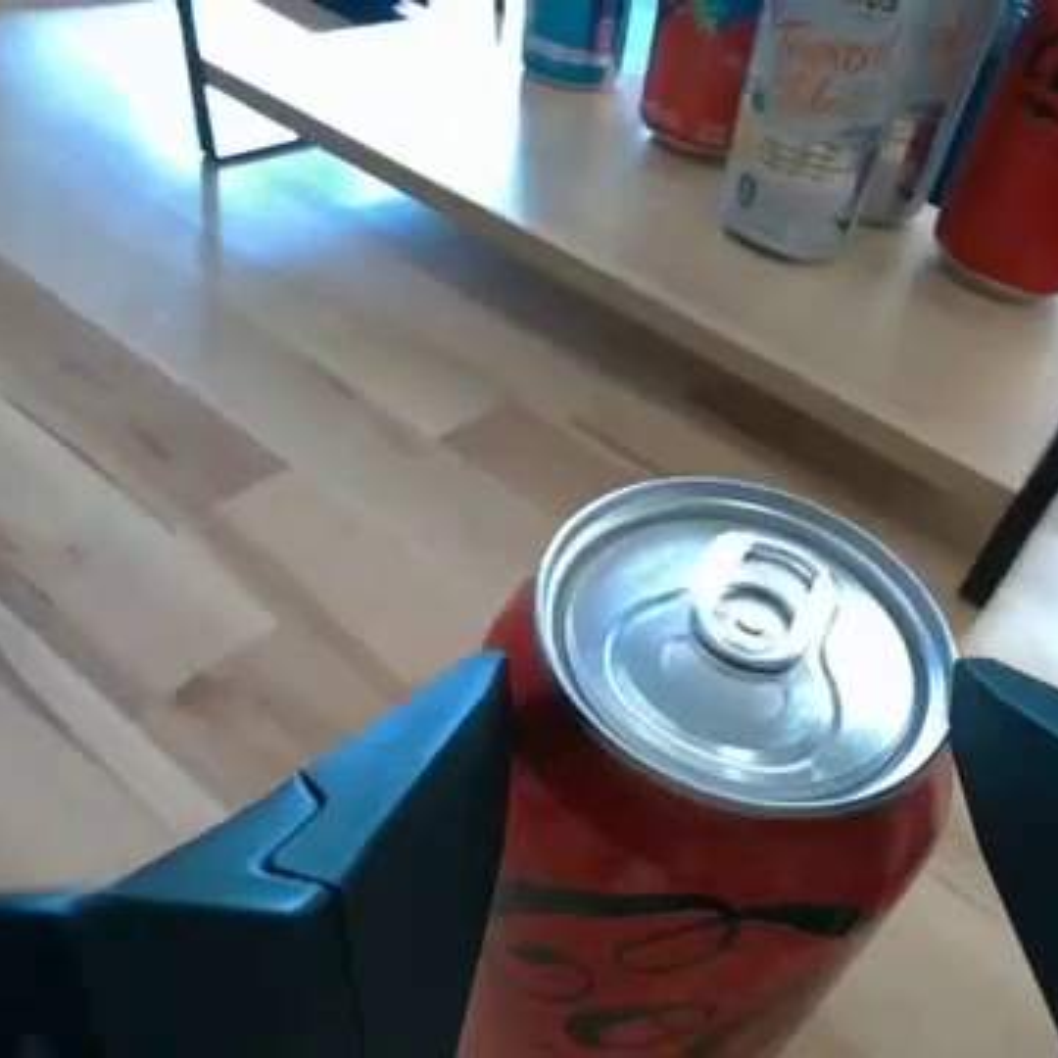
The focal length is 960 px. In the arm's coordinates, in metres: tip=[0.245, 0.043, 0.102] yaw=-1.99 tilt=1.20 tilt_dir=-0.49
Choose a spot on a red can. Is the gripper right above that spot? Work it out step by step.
Red can: pixel (721, 771)
Spot straight below the gripper: (756, 694)
Gap right in the image ≈ -0.006 m
Gap up in the image ≈ -0.014 m
Image right, in the arm's axes = (cos(yaw), sin(yaw)) = (cos(-1.99), sin(-1.99)) = (-0.407, -0.913)
Image up, in the arm's axes = (-sin(yaw), cos(yaw)) = (0.913, -0.407)
Move = gap right × image right + gap up × image up = -0.006 × (-0.407, -0.913) + (-0.014) × (0.913, -0.407) = (-0.010, 0.011) m
Goal = tip + move = (0.245, 0.043) + (-0.010, 0.011) = (0.235, 0.054) m
Distance to move = √((-0.010)² + 0.011²) = 0.015 m
Lined up (within 0.02 m)? 0.015 < 0.02, so yes
